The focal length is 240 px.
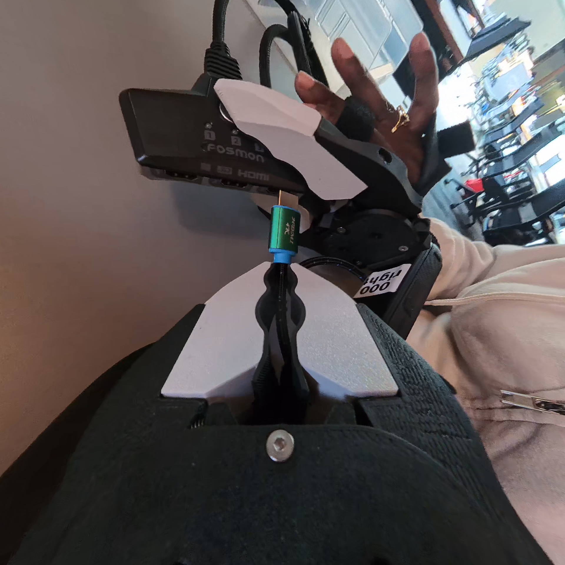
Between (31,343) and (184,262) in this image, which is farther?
(184,262)

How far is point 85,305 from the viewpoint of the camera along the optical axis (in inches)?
4.65

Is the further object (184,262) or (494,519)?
(184,262)

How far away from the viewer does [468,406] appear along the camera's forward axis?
17.4 centimetres

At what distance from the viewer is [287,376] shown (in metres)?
0.147

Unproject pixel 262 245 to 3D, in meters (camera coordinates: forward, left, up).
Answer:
(0.194, 0.016, 0.030)

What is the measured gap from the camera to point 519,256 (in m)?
0.253

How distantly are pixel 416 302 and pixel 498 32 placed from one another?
2.473 metres

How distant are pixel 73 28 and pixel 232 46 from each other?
146 mm

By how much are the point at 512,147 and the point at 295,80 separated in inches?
188.03

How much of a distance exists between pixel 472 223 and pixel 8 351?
13.585ft

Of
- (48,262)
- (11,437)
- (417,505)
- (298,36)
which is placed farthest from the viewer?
(298,36)

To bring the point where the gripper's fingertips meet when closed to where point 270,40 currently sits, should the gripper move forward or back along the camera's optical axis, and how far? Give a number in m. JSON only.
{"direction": "forward", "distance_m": 0.019}

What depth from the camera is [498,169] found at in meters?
2.988

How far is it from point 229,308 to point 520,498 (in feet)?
0.583

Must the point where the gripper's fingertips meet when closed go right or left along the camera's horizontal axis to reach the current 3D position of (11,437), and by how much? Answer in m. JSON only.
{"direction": "left", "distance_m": 0.106}

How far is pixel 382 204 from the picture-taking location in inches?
5.35

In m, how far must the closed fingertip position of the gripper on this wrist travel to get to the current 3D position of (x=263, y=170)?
0.054

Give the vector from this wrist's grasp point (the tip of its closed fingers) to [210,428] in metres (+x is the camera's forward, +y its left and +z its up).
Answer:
(-0.091, 0.015, -0.042)

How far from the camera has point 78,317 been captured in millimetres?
115

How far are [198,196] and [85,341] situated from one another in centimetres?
11.3

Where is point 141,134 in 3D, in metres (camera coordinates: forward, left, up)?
(0.103, 0.061, 0.064)

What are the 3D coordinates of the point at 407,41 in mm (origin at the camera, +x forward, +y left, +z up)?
(370, -195, 377)

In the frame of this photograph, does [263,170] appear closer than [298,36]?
Yes

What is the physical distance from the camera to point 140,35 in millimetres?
183

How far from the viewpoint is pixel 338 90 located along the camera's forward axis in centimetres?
29.5

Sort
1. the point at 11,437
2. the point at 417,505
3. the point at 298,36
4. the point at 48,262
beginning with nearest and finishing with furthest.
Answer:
the point at 417,505
the point at 11,437
the point at 48,262
the point at 298,36
